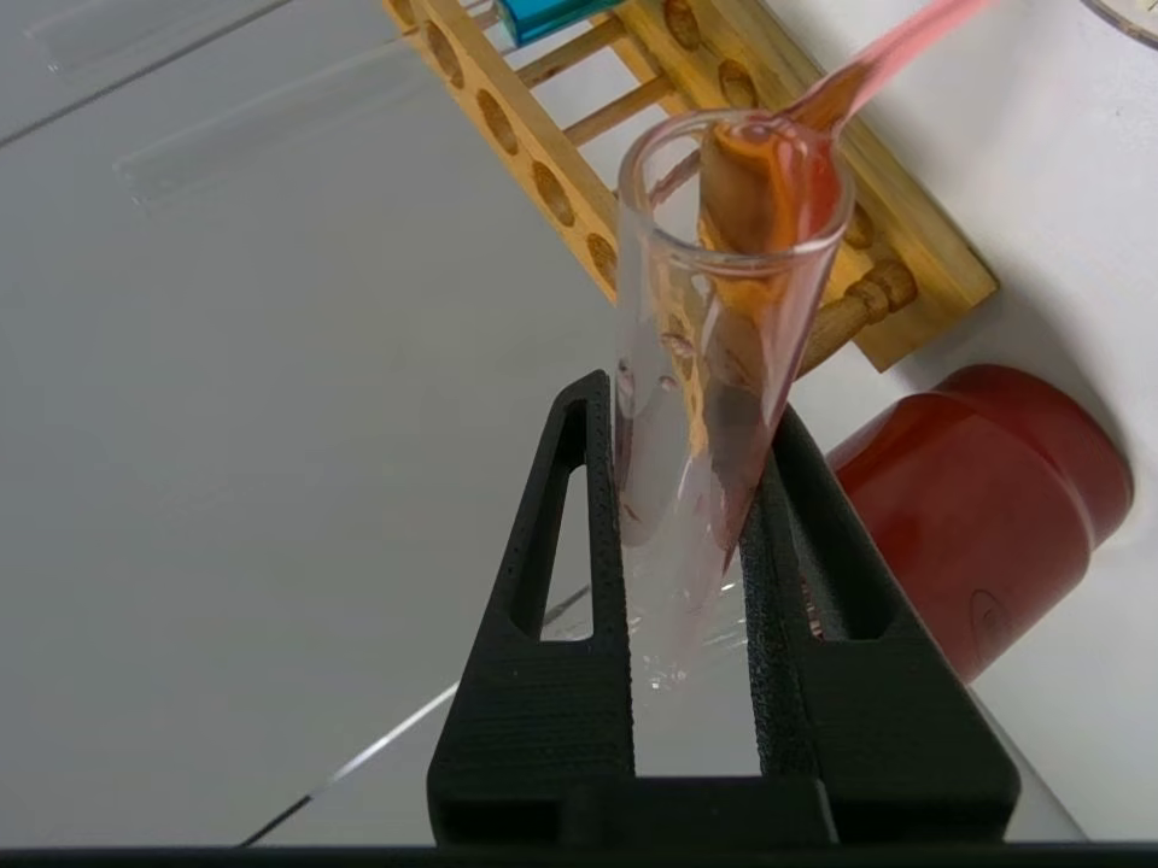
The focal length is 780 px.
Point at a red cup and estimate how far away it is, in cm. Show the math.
Pixel: (986, 480)
Edges: (919, 394), (1062, 596)
Apparent span = √((1062 − 919)² + (596 − 394)²) = 247 px
Real span ≈ 7.1 cm
Depth = focal length × real span ÷ apparent span = 780 × 7.1 ÷ 247 = 22.4 cm
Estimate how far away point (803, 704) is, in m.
0.07
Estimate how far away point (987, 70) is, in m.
0.19
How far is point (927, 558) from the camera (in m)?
0.21
